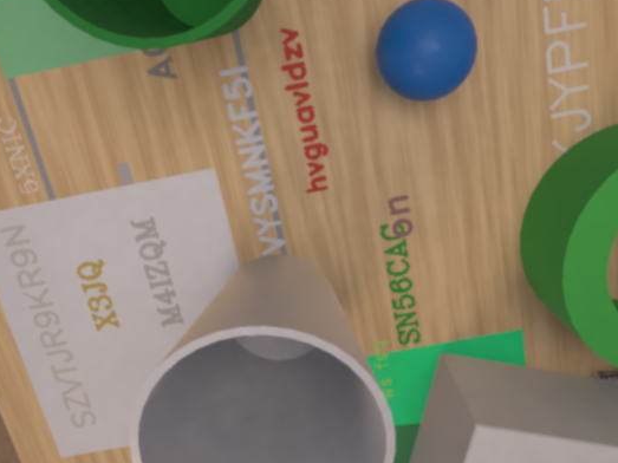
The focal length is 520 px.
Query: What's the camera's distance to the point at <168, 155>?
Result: approximately 26.1 cm
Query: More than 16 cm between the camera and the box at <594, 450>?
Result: yes
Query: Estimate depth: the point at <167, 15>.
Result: approximately 22.9 cm
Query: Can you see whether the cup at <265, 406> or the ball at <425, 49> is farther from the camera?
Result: the cup
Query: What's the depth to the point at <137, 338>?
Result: approximately 28.8 cm
